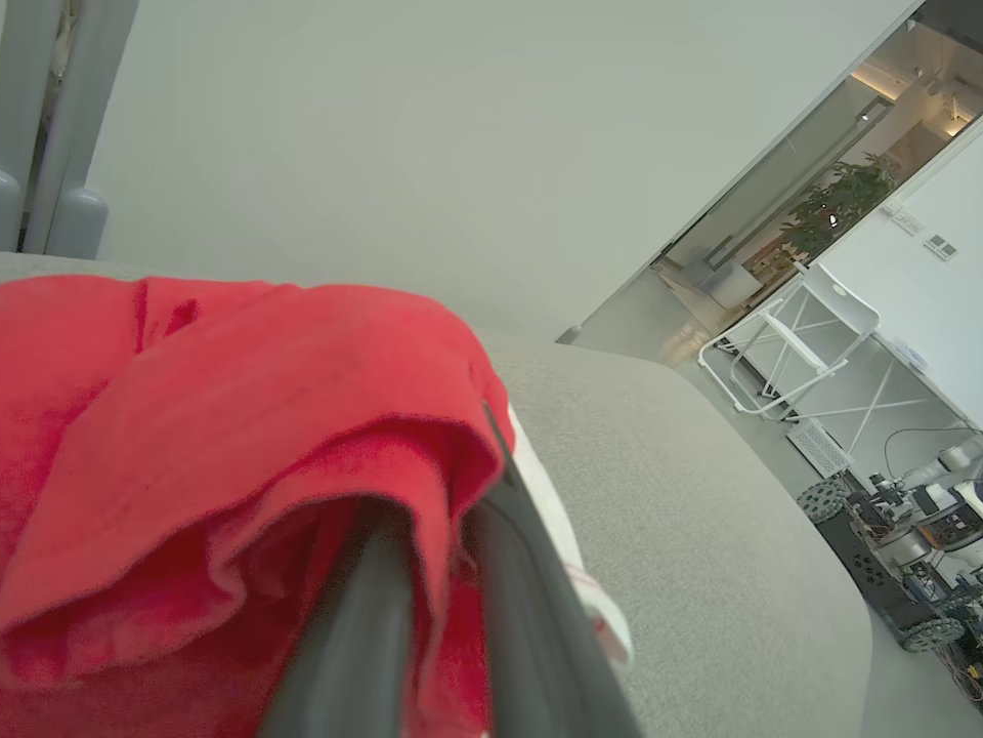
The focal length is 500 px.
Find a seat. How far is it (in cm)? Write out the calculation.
Position in the image: (816, 285)
Opposite edges: (760, 307), (823, 380)
Apparent size = √((823 - 760)² + (380 - 307)²) = 96 px
True size ≈ 50.0 cm
Distance = focal length · true size / apparent size = 500 · 50.0 / 96 = 260.4 cm
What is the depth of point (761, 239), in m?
3.975
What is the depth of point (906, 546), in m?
1.965
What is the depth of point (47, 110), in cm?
42.9
